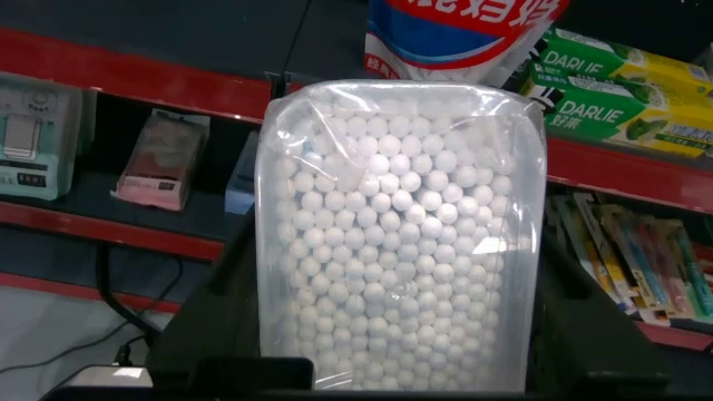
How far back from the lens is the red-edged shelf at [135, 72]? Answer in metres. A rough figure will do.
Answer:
0.31 m
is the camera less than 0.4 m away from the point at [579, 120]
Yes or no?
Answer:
Yes
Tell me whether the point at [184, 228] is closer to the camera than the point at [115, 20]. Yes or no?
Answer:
No
